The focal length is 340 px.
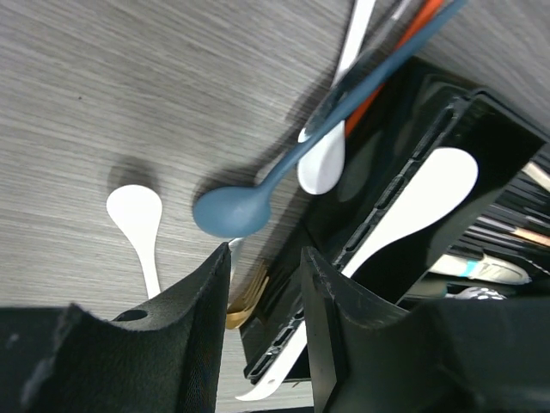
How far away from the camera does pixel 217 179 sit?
0.18m

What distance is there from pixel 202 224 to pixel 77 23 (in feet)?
0.35

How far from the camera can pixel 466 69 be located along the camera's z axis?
0.608ft

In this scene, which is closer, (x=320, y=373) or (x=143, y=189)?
(x=320, y=373)

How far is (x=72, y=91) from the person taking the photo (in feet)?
0.45

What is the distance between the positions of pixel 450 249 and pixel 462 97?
0.563ft

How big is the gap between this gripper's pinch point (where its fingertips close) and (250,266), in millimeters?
87

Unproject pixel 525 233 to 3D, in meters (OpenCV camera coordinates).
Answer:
(0.219, 0.022, 0.293)

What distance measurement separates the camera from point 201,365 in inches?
3.06

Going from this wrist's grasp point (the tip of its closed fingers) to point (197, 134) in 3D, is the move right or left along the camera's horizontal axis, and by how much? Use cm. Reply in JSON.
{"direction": "left", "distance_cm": 3.5}

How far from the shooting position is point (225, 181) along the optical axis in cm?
18.5

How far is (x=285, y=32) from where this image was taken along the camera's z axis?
0.15 m

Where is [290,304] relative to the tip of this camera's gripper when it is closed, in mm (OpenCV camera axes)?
(12, 38, 48)

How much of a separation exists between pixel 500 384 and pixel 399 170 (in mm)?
125

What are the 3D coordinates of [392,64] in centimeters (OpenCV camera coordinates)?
(5.5, -6.8, 15.8)

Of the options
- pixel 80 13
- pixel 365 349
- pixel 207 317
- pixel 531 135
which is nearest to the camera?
pixel 365 349

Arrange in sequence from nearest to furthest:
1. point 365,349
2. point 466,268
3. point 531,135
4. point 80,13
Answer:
1. point 365,349
2. point 80,13
3. point 531,135
4. point 466,268

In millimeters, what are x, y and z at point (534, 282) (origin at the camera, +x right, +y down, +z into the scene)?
(277, 79, 356)

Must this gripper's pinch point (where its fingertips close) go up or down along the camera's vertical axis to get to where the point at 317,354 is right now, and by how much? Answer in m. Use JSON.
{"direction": "down", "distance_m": 0.023}

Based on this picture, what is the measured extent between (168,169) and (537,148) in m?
0.19

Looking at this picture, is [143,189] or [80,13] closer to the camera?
[80,13]

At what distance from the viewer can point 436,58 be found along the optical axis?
17.5cm

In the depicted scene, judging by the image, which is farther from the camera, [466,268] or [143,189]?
[466,268]

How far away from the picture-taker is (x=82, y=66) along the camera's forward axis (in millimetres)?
132

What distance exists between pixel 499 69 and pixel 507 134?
5.6 centimetres

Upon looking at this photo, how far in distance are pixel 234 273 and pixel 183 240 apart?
4.7 centimetres

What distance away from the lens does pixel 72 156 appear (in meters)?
0.15
